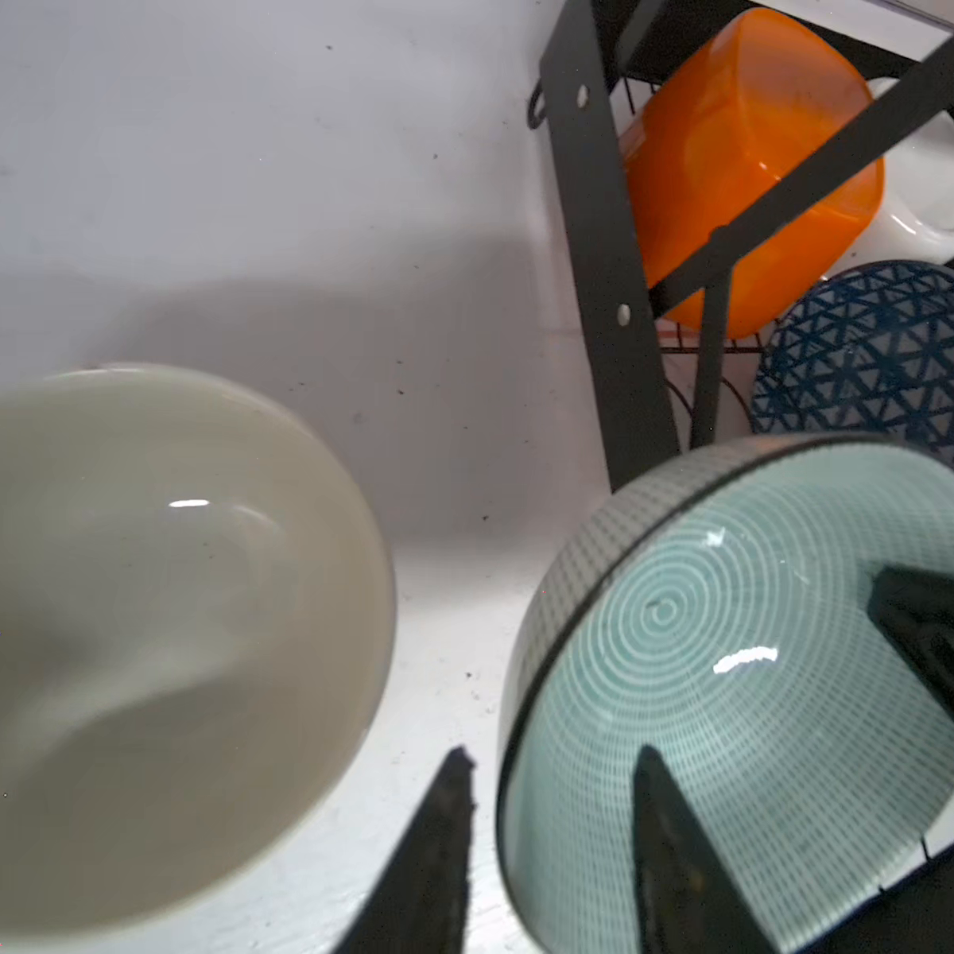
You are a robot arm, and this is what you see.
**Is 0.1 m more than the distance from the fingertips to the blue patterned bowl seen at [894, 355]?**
No

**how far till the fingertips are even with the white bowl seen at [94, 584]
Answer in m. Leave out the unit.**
0.067

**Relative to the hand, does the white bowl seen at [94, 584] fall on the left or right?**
left

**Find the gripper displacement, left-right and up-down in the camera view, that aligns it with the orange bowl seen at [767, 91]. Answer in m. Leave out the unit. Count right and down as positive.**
0.086, -0.115

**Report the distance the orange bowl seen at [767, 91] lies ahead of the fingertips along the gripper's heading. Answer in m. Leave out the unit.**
0.179

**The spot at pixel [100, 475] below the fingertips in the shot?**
No

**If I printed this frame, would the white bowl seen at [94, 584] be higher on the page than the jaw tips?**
Yes

